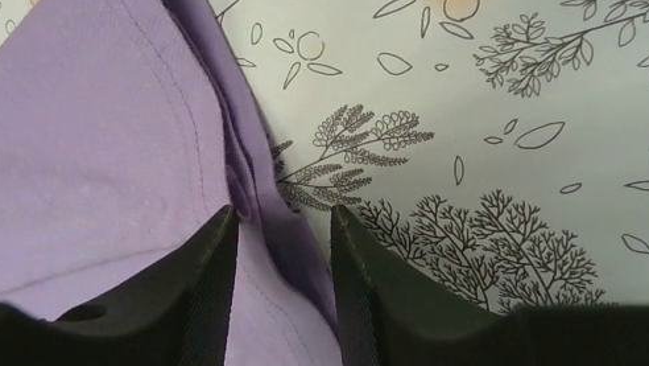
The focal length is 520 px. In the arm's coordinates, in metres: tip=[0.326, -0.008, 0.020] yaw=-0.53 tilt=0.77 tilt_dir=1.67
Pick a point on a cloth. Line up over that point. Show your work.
Cloth: at (107, 130)
Spot straight below the gripper: (297, 206)
Error right in the picture ≈ -0.076 m
Error up in the picture ≈ 0.015 m
Picture right, in the arm's axes = (cos(yaw), sin(yaw)) = (cos(-0.53), sin(-0.53)) = (0.863, -0.506)
Picture up, in the arm's axes = (-sin(yaw), cos(yaw)) = (0.506, 0.863)
Move = error right * picture right + error up * picture up = -0.076 * (0.863, -0.506) + 0.015 * (0.506, 0.863) = (-0.058, 0.051) m
New position = tip + move = (0.326, -0.008) + (-0.058, 0.051) = (0.268, 0.043) m
Length of the move = sqrt((-0.058)^2 + 0.051^2) = 0.077 m
Lined up before moving (within 0.02 m)? 0.077 >= 0.02, so no
